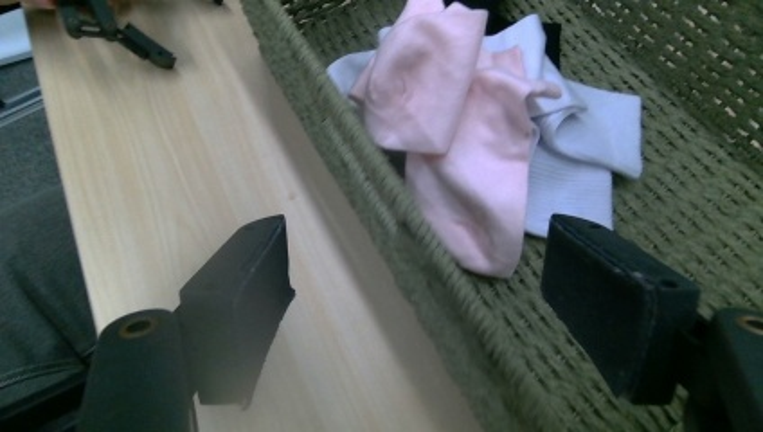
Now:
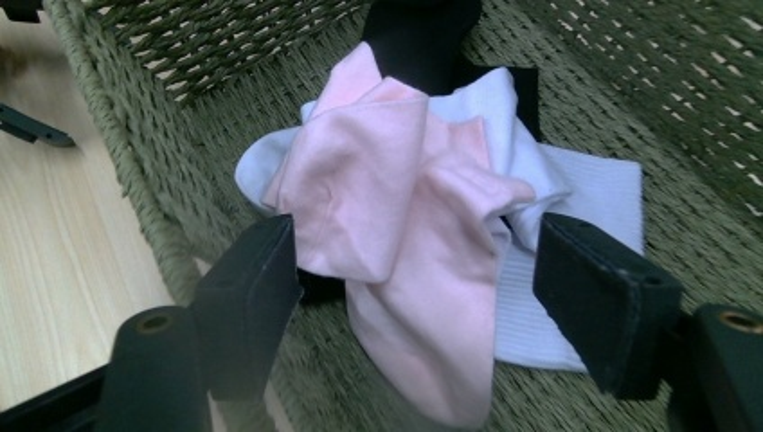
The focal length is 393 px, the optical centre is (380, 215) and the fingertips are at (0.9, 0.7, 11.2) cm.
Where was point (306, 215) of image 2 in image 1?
[387, 100]
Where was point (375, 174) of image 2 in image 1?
[443, 68]
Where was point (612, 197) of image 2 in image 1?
[617, 118]
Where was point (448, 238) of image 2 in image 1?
[493, 125]
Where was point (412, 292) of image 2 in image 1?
[464, 166]
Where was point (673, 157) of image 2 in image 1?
[667, 97]
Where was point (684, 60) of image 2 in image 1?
[677, 15]
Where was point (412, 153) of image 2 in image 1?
[473, 52]
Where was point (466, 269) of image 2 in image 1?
[506, 149]
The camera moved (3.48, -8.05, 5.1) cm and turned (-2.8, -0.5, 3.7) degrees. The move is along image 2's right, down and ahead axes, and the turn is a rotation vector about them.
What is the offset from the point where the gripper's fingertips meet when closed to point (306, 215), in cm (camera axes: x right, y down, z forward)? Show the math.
Match in image 1: (387, 100)
Lens distortion: small
Corrected for the turn = (387, 100) rotated by (2.8, 0.5, -3.7) degrees = (382, 79)
Disparity in y = 79 − 215 = -136 px
Pixels from centre = 79 − 215 = -136 px
Depth = (focal length × move down − pixels from centre × move ahead) ÷ disparity = (393 × (-8.05) − (-136) × 5.1) ÷ (-136) = (-3163.65 − (-693.6)) ÷ (-136) = -2470.05 ÷ (-136) = 18.2 cm
Right of the camera = (x − centre x) × depth ÷ focal length = (306 − 380) × 18.2 ÷ 393 = -3.4 cm
Down from the camera = (y − centre y) × depth ÷ focal length = (215 − 215) × 18.2 ÷ 393 = 0.0 cm
From the fingertips = (right, down, depth) − fingertips = (-3.4, 0.0, 18.2) − (0.9, 0.7, 11.2) = (-4.3, -0.7, 7.0) cm
Between the fingers? no
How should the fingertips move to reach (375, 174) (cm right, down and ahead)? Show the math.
Match in image 1: (443, 68)
Lens distortion: small
Corrected for the turn = (443, 68) rotated by (2.8, 0.5, -3.7) degrees = (437, 41)
Disparity in y = 41 − 174 = -133 px
Pixels from centre = 41 − 215 = -174 px
Depth = (focal length × move down − pixels from centre × move ahead) ÷ disparity = (393 × (-8.05) − (-174) × 5.1) ÷ (-133) = (-3163.65 − (-887.4)) ÷ (-133) = -2276.25 ÷ (-133) = 17.1 cm
Right of the camera = (x − centre x) × depth ÷ focal length = (375 − 380) × 17.1 ÷ 393 = -0.2 cm
Down from the camera = (y − centre y) × depth ÷ focal length = (174 − 215) × 17.1 ÷ 393 = -1.8 cm
From the fingertips = (right, down, depth) − fingertips = (-0.2, -1.8, 17.1) − (0.9, 0.7, 11.2) = (-1.1, -2.5, 5.9) cm
Between the fingers? no
